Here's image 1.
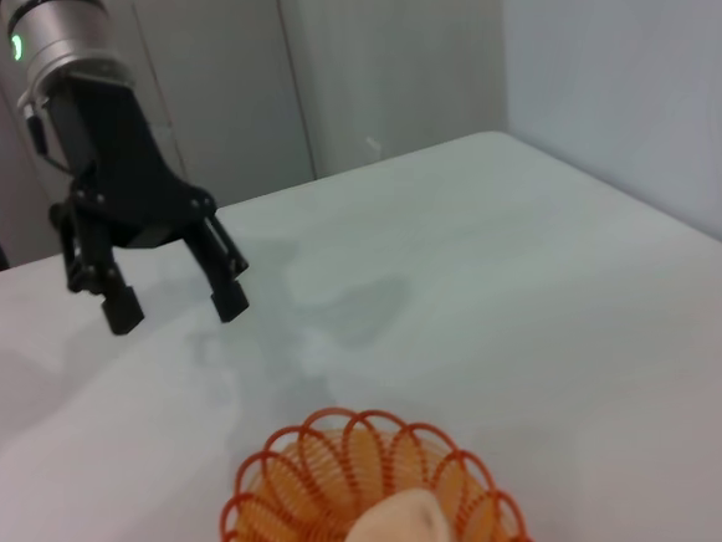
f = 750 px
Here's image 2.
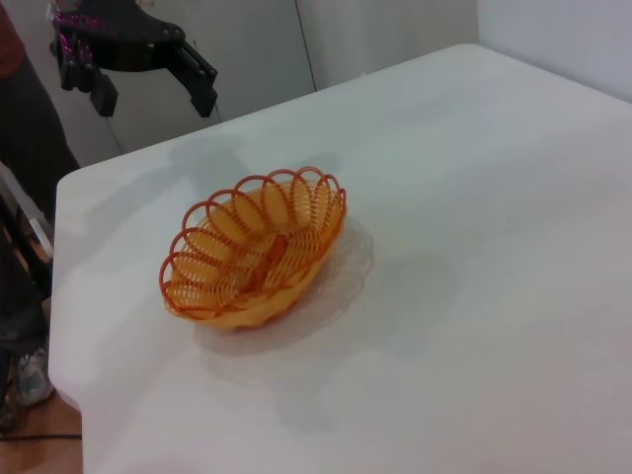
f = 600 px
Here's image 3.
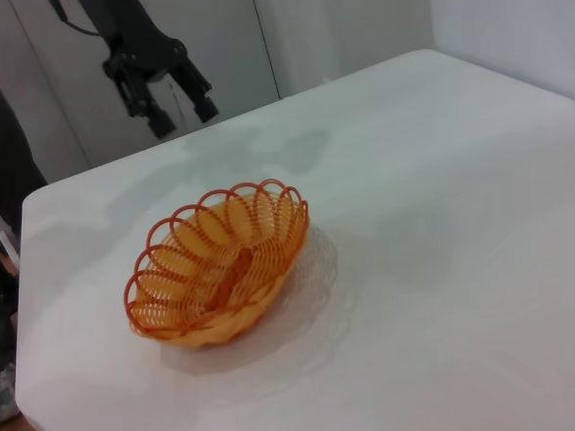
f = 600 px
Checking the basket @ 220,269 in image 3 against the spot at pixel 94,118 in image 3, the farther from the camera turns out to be the spot at pixel 94,118 in image 3.
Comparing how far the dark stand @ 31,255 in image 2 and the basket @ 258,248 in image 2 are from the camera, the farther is the dark stand.
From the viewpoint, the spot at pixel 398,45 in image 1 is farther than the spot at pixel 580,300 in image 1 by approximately 640 mm.
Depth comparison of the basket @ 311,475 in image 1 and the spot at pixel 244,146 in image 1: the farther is the spot at pixel 244,146 in image 1.
